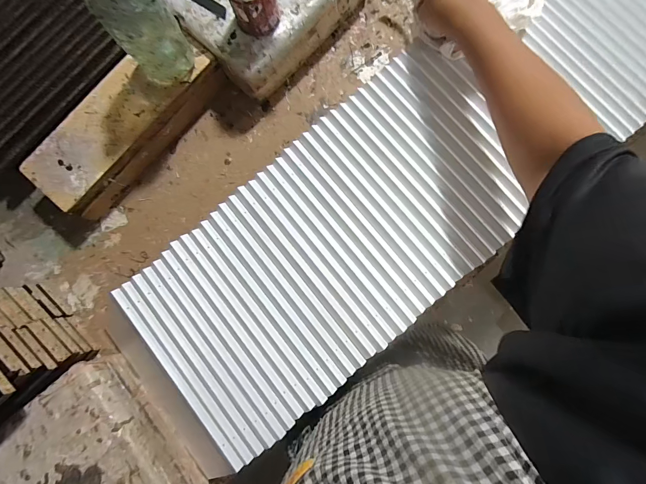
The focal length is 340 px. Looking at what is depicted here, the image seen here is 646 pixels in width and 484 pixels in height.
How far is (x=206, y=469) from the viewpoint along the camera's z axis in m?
0.504

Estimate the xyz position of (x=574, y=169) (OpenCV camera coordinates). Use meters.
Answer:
(0.211, -0.061, 0.284)

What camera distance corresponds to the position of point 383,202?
463 millimetres

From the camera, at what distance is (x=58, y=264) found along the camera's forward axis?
538 millimetres

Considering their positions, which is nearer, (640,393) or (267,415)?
(640,393)

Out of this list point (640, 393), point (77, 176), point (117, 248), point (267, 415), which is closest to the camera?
point (640, 393)

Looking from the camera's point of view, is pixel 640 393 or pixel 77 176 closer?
pixel 640 393

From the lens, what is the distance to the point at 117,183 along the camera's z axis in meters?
0.524

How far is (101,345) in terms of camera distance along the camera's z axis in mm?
522

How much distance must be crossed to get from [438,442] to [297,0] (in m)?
0.560

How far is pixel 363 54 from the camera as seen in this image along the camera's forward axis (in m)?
0.582

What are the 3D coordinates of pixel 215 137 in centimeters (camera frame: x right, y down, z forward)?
(-18.1, -17.7, 57.2)

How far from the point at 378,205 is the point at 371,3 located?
0.384 m

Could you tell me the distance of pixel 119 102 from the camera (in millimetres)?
501

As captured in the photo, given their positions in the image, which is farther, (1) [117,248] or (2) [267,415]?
(1) [117,248]

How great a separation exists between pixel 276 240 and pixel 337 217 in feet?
0.292

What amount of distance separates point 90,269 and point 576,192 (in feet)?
2.080

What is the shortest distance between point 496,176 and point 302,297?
12.04 inches

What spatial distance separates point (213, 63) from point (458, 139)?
0.383 m

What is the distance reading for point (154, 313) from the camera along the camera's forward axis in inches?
17.64

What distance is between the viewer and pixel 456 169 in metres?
0.460

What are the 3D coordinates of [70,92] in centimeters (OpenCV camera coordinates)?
(-37.9, -22.5, 50.8)

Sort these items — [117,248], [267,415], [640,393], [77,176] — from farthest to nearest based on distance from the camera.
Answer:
[117,248] > [77,176] > [267,415] > [640,393]
